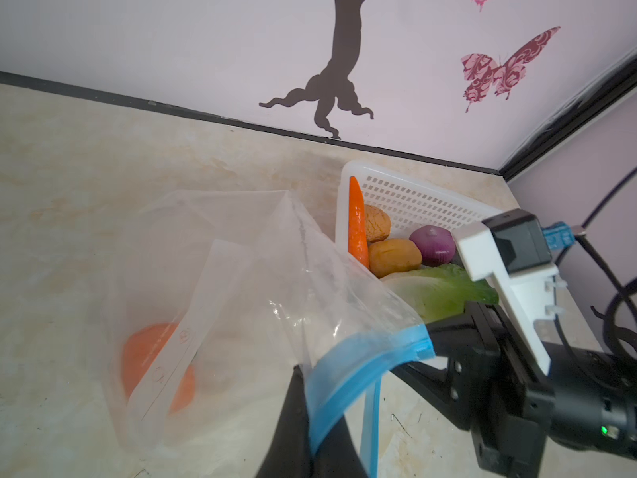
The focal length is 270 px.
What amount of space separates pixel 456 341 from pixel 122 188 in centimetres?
43.8

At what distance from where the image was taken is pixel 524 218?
0.552 feet

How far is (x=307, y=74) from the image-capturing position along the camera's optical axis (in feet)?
1.615

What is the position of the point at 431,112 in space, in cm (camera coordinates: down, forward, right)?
(-27.5, 61.5, 26.0)

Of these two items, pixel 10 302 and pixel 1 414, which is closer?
pixel 1 414

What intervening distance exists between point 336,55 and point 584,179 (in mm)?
656

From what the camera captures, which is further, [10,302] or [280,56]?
[280,56]

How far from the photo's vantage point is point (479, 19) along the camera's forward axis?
46.8 cm

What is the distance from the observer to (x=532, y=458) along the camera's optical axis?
16.2 cm

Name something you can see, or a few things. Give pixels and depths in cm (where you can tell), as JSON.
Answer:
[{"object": "cabbage", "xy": [443, 290], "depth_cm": 36.2}, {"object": "blue zipper", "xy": [360, 359]}, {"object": "purple onion", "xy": [433, 245], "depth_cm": 45.1}, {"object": "carrot", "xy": [357, 223], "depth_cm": 39.6}, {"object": "white basket", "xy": [410, 198], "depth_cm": 46.2}]

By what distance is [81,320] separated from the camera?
288 mm

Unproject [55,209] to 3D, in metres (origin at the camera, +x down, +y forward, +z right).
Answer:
(-0.036, 0.326, -0.338)

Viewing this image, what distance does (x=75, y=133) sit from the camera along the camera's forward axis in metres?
0.379

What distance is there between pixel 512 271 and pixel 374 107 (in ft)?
1.623

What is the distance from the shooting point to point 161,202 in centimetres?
37.9

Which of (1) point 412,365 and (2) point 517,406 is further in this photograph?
(1) point 412,365

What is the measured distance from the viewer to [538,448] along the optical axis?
0.524 ft

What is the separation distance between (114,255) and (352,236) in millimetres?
315
